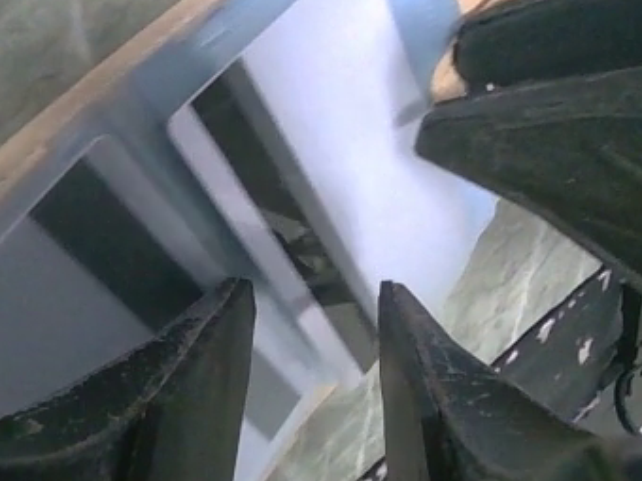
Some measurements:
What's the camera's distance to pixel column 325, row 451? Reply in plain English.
I'd say 20.1cm.
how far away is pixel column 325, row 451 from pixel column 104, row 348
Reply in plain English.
Around 8.6cm.
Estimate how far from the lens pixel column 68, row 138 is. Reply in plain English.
Close to 12.2cm.
